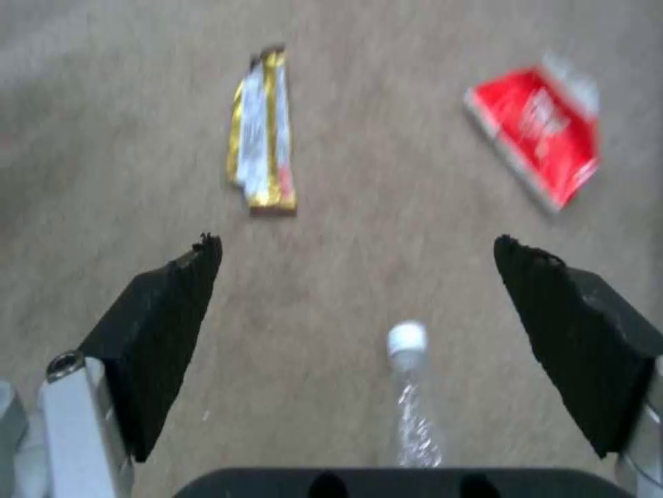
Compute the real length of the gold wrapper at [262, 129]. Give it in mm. 181 millimetres
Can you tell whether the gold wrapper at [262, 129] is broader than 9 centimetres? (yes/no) No
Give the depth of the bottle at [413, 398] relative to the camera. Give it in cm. 28.2 centimetres
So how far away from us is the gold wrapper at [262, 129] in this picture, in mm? 389 millimetres
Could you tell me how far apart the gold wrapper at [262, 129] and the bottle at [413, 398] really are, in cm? 26.9 centimetres
